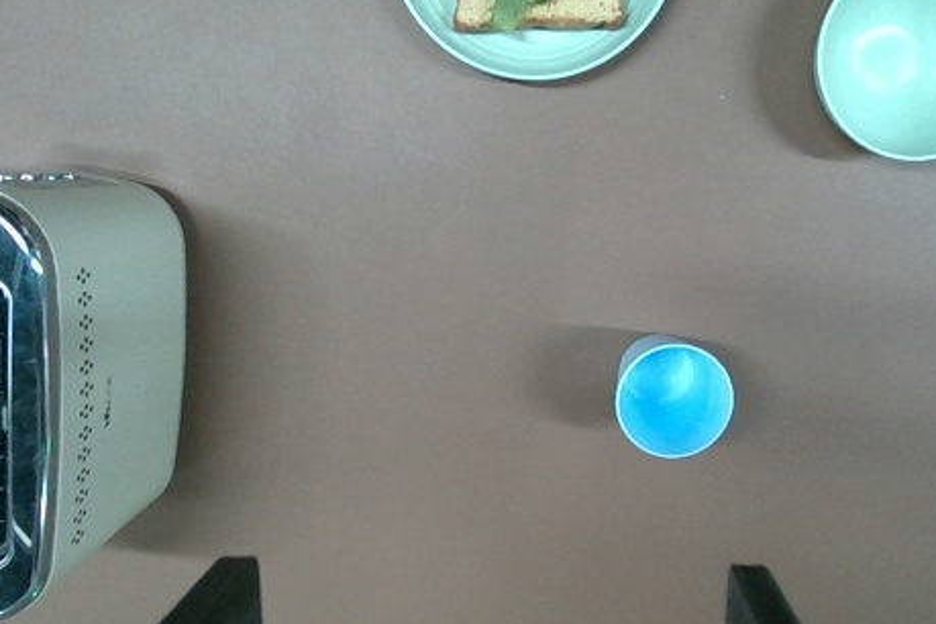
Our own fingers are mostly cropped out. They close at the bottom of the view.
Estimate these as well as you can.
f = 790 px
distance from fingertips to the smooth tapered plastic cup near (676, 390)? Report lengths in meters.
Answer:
0.43
